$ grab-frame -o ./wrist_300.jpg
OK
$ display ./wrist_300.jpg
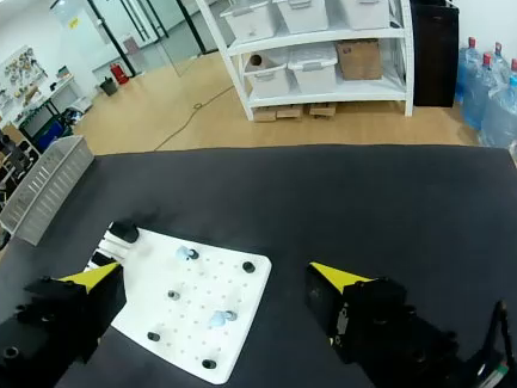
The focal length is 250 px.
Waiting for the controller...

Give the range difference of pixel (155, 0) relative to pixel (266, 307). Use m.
The front-to-back separation from pixel (266, 307) back to pixel (155, 0) is 2.327 m.
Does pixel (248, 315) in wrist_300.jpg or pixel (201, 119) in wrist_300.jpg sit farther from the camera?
Depth comparison of pixel (248, 315) in wrist_300.jpg and pixel (201, 119) in wrist_300.jpg: the farther is pixel (201, 119) in wrist_300.jpg.
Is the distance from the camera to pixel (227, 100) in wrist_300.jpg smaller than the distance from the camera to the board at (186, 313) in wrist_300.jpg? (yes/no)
no
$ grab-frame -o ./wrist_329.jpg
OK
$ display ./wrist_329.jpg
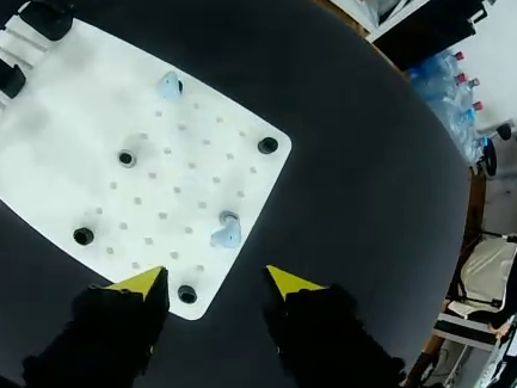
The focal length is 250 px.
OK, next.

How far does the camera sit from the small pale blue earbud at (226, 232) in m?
In camera coordinates, the small pale blue earbud at (226, 232) has a depth of 0.143 m.
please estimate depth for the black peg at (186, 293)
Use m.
Looking through the camera, the black peg at (186, 293) is about 0.154 m away.
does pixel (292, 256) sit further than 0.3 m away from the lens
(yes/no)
no
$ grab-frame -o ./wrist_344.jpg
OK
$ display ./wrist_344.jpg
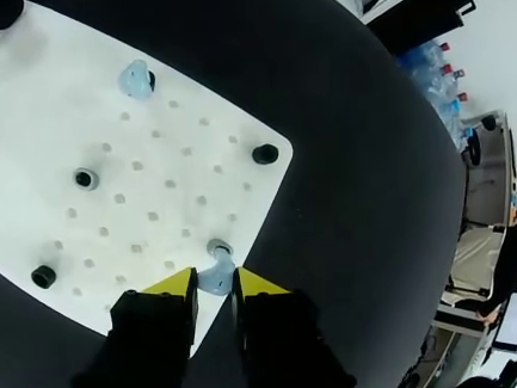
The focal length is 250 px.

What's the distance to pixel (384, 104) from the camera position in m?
The photo places pixel (384, 104) at a depth of 0.218 m.
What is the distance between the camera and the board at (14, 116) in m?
The range from the camera to the board at (14, 116) is 0.085 m.
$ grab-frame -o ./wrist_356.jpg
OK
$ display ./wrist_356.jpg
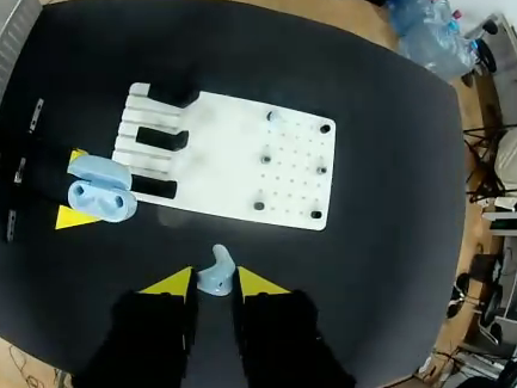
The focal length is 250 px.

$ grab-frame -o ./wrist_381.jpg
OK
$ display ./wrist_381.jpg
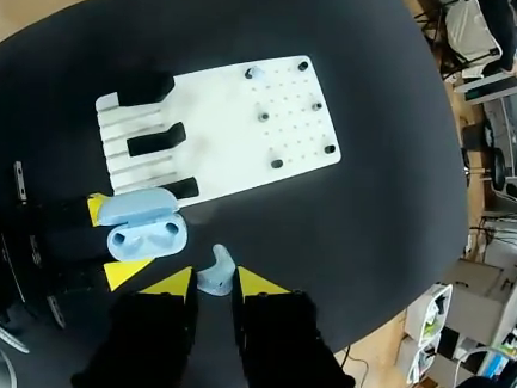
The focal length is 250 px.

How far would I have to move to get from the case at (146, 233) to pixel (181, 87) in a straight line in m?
The real-world distance between the case at (146, 233) and pixel (181, 87) is approximately 0.208 m.
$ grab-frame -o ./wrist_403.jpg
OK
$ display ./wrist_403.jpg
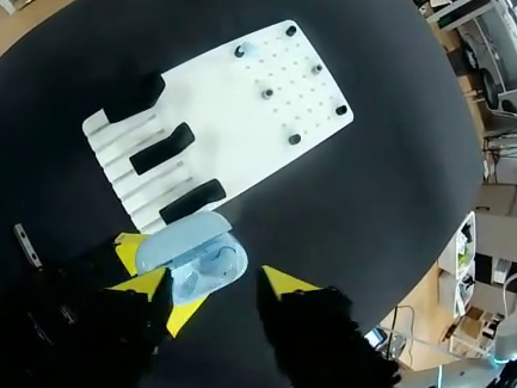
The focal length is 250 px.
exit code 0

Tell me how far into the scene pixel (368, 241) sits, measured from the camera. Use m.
The distance from the camera to pixel (368, 241) comes out to 0.333 m.
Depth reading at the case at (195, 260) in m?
The camera depth at the case at (195, 260) is 0.115 m.
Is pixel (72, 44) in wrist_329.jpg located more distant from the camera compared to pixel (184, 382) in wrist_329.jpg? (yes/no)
no
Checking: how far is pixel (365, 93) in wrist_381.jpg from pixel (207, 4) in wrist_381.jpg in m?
The estimated distance from pixel (207, 4) in wrist_381.jpg to pixel (365, 93) in wrist_381.jpg is 0.278 m.
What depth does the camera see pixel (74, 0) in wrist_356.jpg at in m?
In camera coordinates, pixel (74, 0) in wrist_356.jpg has a depth of 0.273 m.
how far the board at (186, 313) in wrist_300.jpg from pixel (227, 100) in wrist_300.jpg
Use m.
Between the board at (186, 313) in wrist_300.jpg and pixel (227, 100) in wrist_300.jpg, the distance is 2.107 m.
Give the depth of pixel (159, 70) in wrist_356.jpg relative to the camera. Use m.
The z-distance from the camera to pixel (159, 70) in wrist_356.jpg is 0.307 m.
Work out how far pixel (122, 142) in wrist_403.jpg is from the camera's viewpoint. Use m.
Pixel (122, 142) in wrist_403.jpg is at a depth of 0.232 m.
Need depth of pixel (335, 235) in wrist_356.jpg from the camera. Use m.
The z-distance from the camera to pixel (335, 235) in wrist_356.jpg is 0.349 m.
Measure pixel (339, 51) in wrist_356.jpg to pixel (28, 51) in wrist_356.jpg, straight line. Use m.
The Euclidean distance from pixel (339, 51) in wrist_356.jpg to pixel (28, 51) in wrist_356.jpg measures 0.560 m.
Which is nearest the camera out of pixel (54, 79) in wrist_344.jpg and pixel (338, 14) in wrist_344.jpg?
Comparing pixel (54, 79) in wrist_344.jpg with pixel (338, 14) in wrist_344.jpg, the nearer to the camera is pixel (54, 79) in wrist_344.jpg.
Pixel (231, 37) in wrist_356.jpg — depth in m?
Relative to the camera, pixel (231, 37) in wrist_356.jpg sits at a depth of 0.330 m.
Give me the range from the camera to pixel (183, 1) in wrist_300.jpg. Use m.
The range from the camera to pixel (183, 1) in wrist_300.jpg is 2.637 m.
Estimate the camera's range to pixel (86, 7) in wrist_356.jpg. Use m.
In camera coordinates, pixel (86, 7) in wrist_356.jpg has a depth of 0.279 m.
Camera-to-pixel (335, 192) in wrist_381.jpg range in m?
The camera sees pixel (335, 192) in wrist_381.jpg at a depth of 0.344 m.
